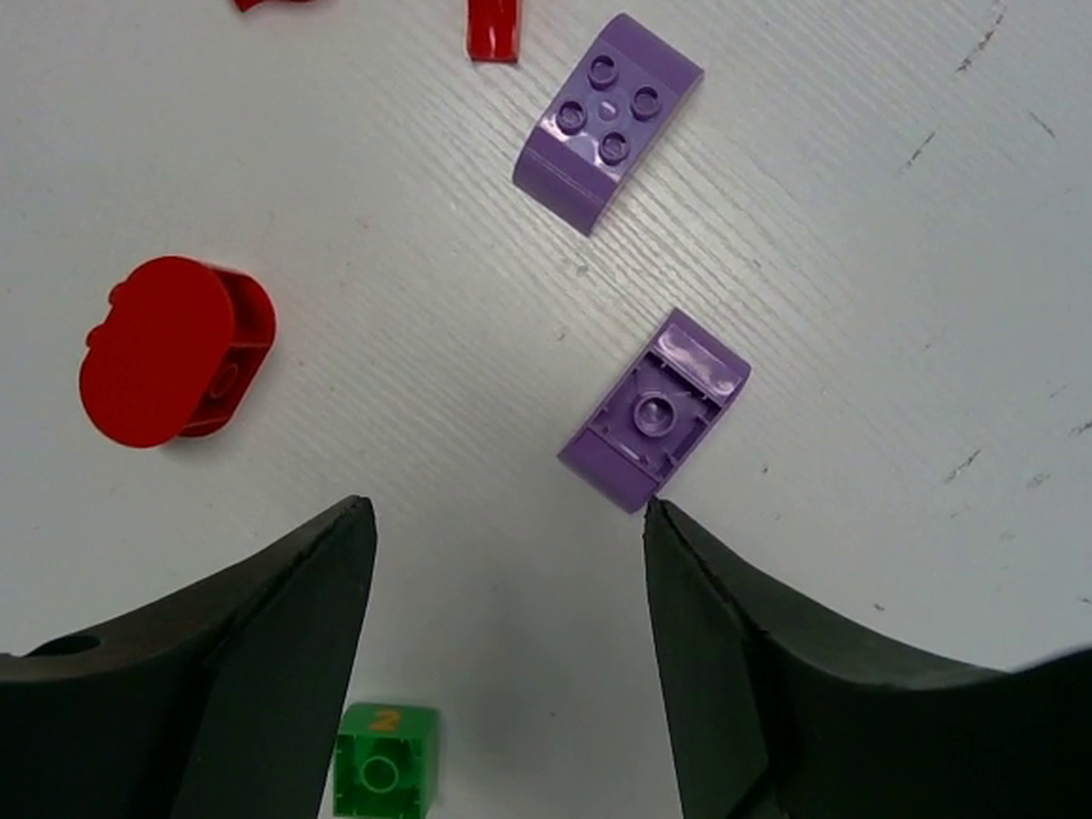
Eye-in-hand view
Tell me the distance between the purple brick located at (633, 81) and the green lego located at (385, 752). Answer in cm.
Best guess: 22.9 cm.
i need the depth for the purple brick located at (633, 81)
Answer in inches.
Maybe 8.7 in.
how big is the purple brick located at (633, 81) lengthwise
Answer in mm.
I'd guess 61 mm.
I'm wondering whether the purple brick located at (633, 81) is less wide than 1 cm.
no
